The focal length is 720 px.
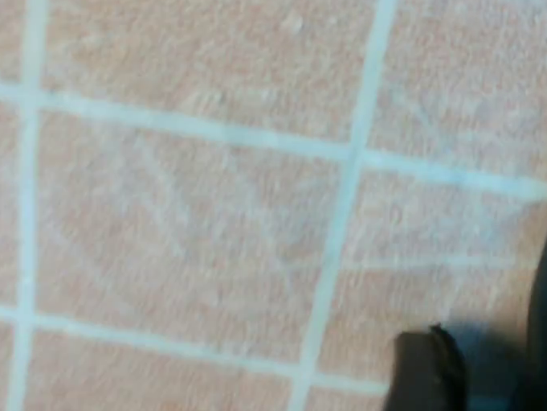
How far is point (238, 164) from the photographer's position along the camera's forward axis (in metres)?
0.113

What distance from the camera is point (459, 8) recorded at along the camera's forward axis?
10.4 centimetres

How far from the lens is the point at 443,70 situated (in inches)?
4.20

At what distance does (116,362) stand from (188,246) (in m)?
0.025

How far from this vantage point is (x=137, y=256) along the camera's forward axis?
11.9cm

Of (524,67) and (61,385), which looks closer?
(524,67)

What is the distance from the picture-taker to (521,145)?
4.31 inches

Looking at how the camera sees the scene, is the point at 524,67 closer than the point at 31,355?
Yes

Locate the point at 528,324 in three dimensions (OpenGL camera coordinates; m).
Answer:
(0.042, -0.019, -0.116)

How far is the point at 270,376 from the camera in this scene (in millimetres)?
126

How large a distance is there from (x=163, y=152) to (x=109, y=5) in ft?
0.074

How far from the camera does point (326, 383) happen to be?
0.126 m

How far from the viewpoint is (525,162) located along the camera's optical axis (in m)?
0.110

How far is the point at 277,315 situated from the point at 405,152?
3.5 centimetres

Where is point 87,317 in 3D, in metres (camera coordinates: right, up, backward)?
(-0.031, -0.019, -0.123)

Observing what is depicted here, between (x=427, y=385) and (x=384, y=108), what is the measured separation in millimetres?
41

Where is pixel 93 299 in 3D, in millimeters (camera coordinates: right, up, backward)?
(-29, -15, -122)

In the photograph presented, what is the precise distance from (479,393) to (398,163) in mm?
44

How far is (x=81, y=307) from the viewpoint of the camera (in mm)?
123
